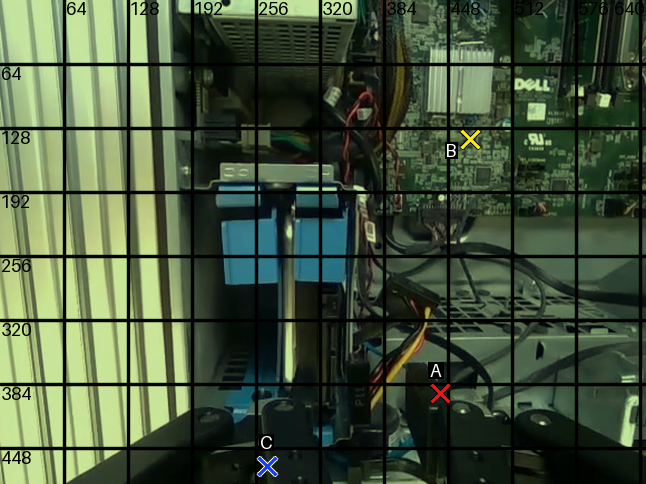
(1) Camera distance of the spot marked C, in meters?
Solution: About 0.085 meters from the camera.
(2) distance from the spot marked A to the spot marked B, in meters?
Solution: Somewhere around 0.232 meters.
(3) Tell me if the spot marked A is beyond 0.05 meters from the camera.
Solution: yes
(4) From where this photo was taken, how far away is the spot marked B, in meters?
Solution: About 0.311 meters from the camera.
